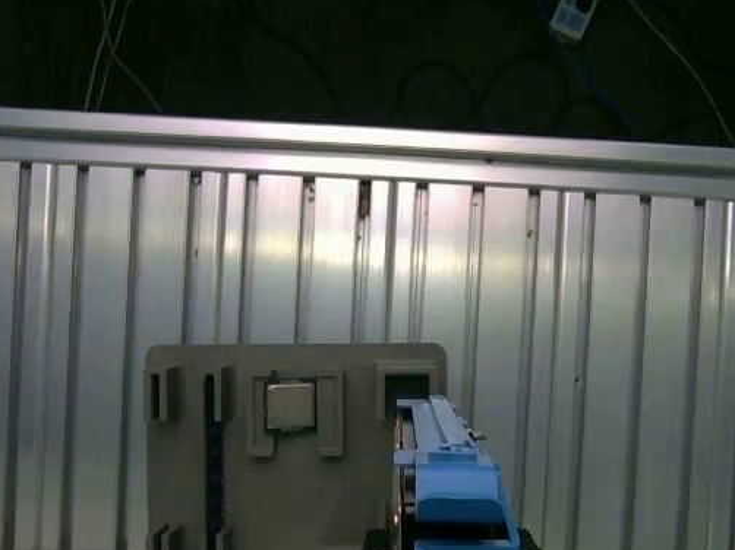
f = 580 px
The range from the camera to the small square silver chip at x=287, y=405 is 39.1 centimetres.
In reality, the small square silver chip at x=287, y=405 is 3.3 centimetres wide.
